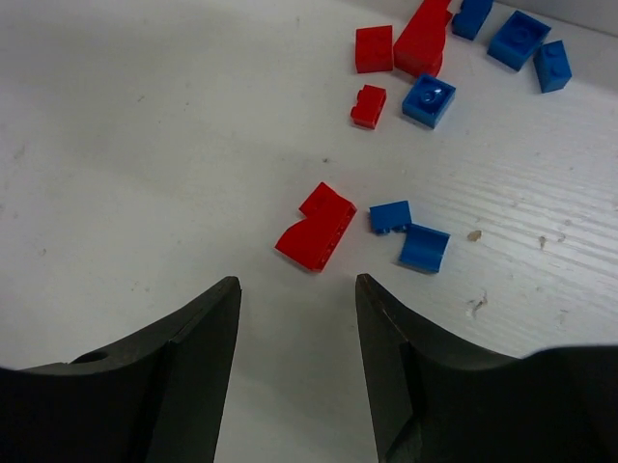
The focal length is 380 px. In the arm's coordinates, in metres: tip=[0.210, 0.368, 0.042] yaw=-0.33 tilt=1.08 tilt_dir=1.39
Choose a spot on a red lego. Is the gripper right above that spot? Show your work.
Red lego: at (310, 241)
Going straight down, the gripper lands at: (310, 286)
Gap right in the image ~ 0.004 m
Gap up in the image ~ 0.017 m
Image right, in the arm's axes = (cos(yaw), sin(yaw)) = (cos(-0.33), sin(-0.33)) = (0.946, -0.324)
Image up, in the arm's axes = (-sin(yaw), cos(yaw)) = (0.324, 0.946)
Move = gap right * image right + gap up * image up = 0.004 * (0.946, -0.324) + 0.017 * (0.324, 0.946) = (0.009, 0.015) m
New position = tip + move = (0.210, 0.368) + (0.009, 0.015) = (0.219, 0.383) m
Distance to move = sqrt(0.009**2 + 0.015**2) = 0.017 m
Lined up (within 0.02 m)? 0.017 < 0.02, so yes
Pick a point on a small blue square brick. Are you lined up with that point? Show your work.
Small blue square brick: at (430, 96)
Going straight down, the gripper lands at: (310, 286)
Gap right in the image ~ 0.054 m
Gap up in the image ~ 0.076 m
Image right, in the arm's axes = (cos(yaw), sin(yaw)) = (cos(-0.33), sin(-0.33)) = (0.946, -0.324)
Image up, in the arm's axes = (-sin(yaw), cos(yaw)) = (0.324, 0.946)
Move = gap right * image right + gap up * image up = 0.054 * (0.946, -0.324) + 0.076 * (0.324, 0.946) = (0.076, 0.054) m
New position = tip + move = (0.210, 0.368) + (0.076, 0.054) = (0.286, 0.422) m
Distance to move = sqrt(0.076**2 + 0.054**2) = 0.093 m
Lined up (within 0.02 m)? 0.093 >= 0.02, so no
